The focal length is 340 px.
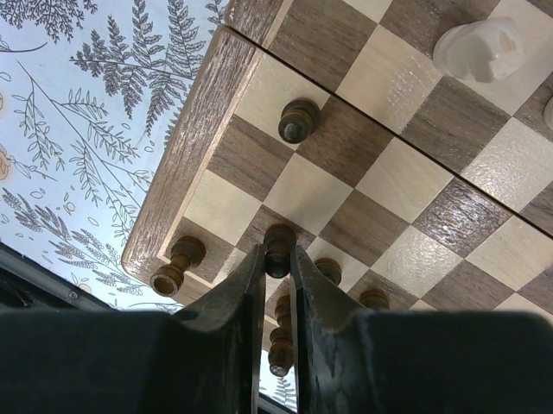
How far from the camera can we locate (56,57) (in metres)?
0.173

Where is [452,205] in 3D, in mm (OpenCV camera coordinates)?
(74, -2, 145)

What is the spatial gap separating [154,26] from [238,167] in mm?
79

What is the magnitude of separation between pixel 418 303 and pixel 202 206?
118mm

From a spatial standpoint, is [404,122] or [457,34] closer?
[457,34]

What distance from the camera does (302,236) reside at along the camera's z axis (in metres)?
0.164

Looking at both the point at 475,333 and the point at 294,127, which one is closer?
the point at 475,333

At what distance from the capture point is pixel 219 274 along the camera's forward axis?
18.4 cm

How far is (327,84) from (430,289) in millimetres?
109

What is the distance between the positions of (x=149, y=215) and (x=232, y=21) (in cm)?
10.1

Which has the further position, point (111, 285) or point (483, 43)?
point (111, 285)

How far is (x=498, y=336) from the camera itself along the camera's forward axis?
0.032 m

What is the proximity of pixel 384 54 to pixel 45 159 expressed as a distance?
0.197 metres

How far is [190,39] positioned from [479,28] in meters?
0.122

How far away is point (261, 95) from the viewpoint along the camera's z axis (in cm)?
13.9

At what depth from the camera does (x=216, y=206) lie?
16.5 cm

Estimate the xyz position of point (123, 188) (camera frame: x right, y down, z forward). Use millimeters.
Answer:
(-93, -13, 200)

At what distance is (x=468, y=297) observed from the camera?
0.535 ft

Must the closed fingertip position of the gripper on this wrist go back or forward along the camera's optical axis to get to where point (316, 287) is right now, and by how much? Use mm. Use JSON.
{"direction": "back", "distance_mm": 55}

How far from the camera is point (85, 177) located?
20.2 cm

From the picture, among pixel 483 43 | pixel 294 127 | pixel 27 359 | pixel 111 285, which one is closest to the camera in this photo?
pixel 27 359

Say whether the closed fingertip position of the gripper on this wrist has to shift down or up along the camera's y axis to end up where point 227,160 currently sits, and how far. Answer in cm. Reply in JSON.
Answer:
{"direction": "up", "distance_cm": 4.2}

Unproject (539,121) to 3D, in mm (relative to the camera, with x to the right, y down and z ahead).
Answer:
(97, -34, 125)

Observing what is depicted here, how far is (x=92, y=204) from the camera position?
21.0cm

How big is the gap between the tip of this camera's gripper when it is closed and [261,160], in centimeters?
4.2

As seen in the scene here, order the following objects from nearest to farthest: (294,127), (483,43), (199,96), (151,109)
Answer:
(483,43) < (294,127) < (199,96) < (151,109)

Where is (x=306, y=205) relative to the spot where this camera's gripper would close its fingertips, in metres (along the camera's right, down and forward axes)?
(0.014, -0.022, 0.007)
